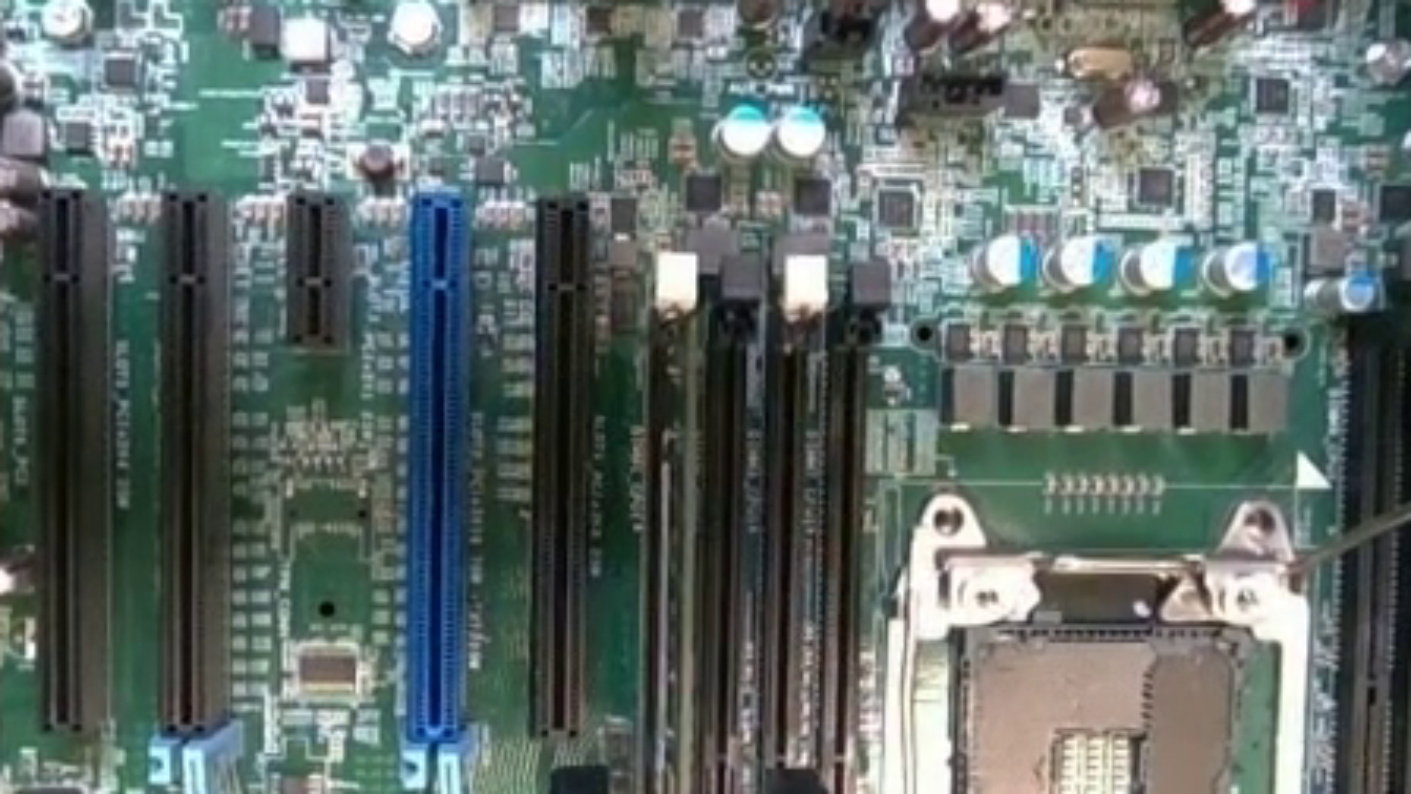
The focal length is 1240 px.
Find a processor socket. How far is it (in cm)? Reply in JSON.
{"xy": [1100, 773], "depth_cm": 21.9}
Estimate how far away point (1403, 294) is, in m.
0.217
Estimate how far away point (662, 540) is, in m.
0.214
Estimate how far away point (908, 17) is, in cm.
21.3
